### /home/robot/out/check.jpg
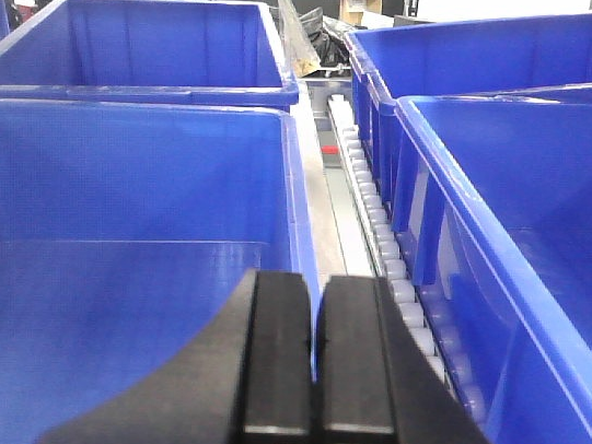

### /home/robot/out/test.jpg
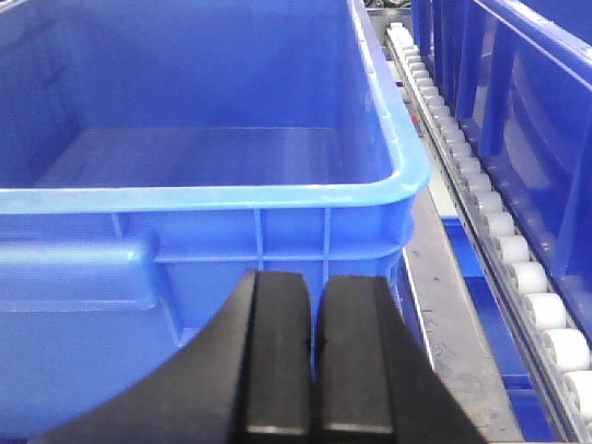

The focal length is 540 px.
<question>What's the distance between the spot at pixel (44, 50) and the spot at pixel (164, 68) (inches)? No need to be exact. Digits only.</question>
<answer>5</answer>
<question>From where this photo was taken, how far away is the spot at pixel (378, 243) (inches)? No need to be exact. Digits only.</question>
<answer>8</answer>
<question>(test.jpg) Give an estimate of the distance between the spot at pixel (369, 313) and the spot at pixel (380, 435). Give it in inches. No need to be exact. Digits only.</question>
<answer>1</answer>
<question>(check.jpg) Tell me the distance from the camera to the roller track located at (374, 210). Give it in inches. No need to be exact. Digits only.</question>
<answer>28</answer>
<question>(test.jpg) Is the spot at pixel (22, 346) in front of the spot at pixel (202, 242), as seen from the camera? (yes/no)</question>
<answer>no</answer>
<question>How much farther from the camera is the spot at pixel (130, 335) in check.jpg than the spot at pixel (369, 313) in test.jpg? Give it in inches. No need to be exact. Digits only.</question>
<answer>15</answer>
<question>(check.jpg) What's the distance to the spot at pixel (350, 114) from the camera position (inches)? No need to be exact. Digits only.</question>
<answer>39</answer>
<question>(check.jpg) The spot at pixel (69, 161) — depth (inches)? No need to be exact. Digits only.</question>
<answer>21</answer>
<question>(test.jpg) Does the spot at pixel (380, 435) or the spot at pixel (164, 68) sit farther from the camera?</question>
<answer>spot at pixel (164, 68)</answer>
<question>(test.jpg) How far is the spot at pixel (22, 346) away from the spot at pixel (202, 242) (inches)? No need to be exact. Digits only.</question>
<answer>4</answer>
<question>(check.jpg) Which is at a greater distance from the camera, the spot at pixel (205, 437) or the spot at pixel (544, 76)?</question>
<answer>spot at pixel (544, 76)</answer>
